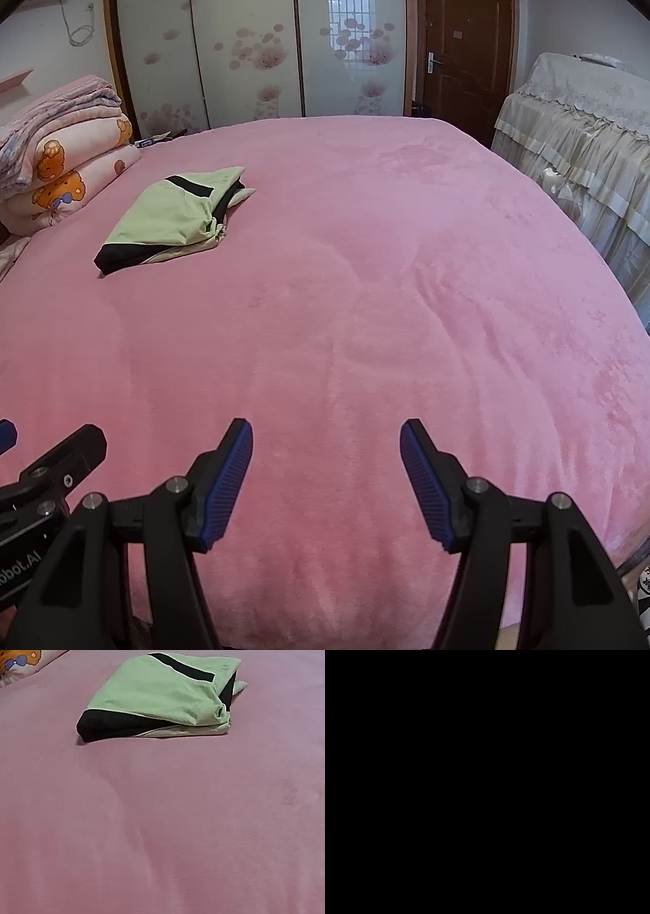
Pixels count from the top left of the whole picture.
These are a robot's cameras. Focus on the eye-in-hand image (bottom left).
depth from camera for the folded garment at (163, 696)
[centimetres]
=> 56.2 centimetres
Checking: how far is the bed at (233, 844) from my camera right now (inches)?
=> 12.8 inches
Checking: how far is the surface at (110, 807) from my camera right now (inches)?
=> 15.7 inches
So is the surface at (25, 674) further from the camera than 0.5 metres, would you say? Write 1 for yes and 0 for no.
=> 1
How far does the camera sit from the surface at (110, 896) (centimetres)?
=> 30.0 centimetres
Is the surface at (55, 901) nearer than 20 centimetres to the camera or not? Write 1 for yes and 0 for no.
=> 0
